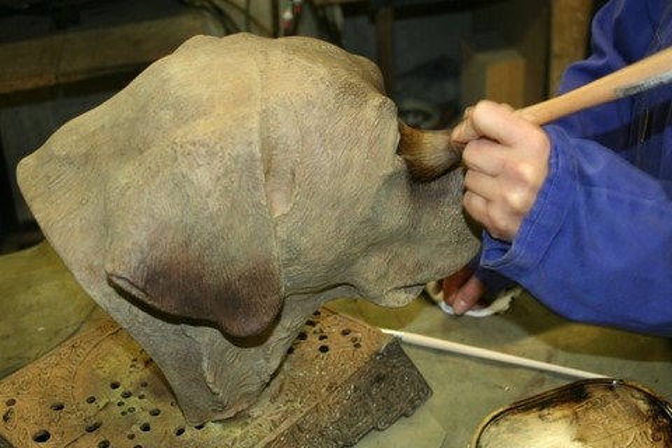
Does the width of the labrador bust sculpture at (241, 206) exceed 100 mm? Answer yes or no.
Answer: Yes.
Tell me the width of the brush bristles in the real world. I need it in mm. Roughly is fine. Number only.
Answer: 36
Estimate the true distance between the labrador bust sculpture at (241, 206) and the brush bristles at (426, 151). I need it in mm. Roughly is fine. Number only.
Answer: 135
